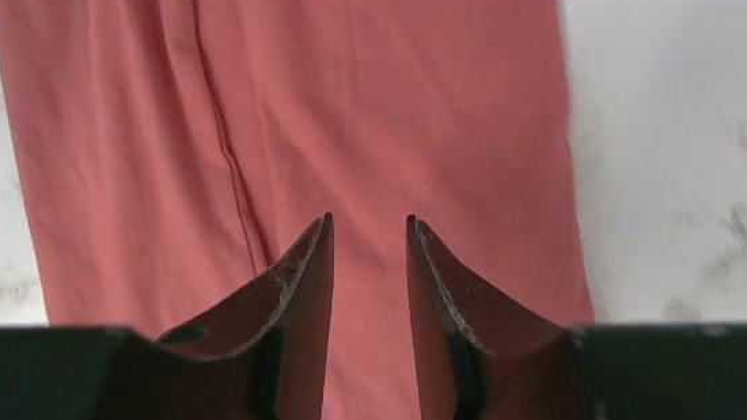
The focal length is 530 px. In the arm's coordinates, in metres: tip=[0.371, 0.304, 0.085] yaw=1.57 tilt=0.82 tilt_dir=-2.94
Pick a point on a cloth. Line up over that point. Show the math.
Cloth: at (264, 31)
Where the gripper would land: (403, 200)
Error right in the picture ≈ -0.056 m
Error up in the picture ≈ 0.069 m
Picture right, in the arm's axes = (cos(yaw), sin(yaw)) = (cos(1.57), sin(1.57)) = (0.001, 1.000)
Picture up, in the arm's axes = (-sin(yaw), cos(yaw)) = (-1.000, 0.001)
Move = error right * picture right + error up * picture up = -0.056 * (0.001, 1.000) + 0.069 * (-1.000, 0.001) = (-0.069, -0.056) m
Goal = tip + move = (0.371, 0.304) + (-0.069, -0.056) = (0.302, 0.248) m
Distance to move = sqrt((-0.069)^2 + (-0.056)^2) = 0.089 m
Lined up already (within 0.02 m)? 0.089 >= 0.02, so no
